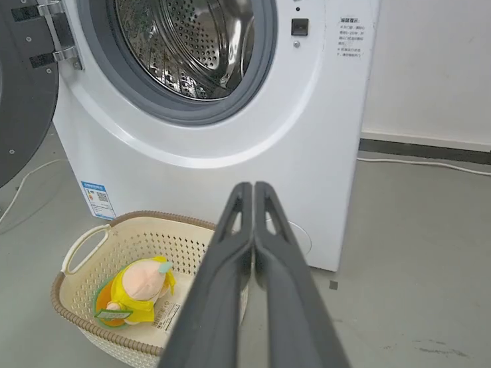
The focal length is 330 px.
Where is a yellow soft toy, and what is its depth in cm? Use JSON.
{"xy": [130, 293], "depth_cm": 51.9}
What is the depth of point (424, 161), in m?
0.996
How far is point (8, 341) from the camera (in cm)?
59.6
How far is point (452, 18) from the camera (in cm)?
80.1
